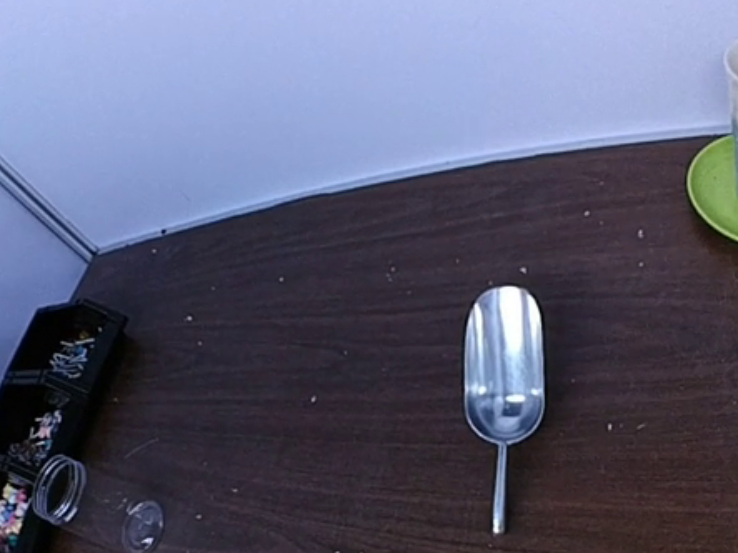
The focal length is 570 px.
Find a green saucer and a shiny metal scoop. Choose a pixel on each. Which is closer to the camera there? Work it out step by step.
Green saucer: at (710, 174), depth ≈ 44.5 cm
Shiny metal scoop: at (503, 330), depth ≈ 40.1 cm
Comparison: 40.1 < 44.5
Answer: shiny metal scoop
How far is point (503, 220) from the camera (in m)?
0.539
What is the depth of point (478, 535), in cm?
38.7
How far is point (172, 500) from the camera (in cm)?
52.8
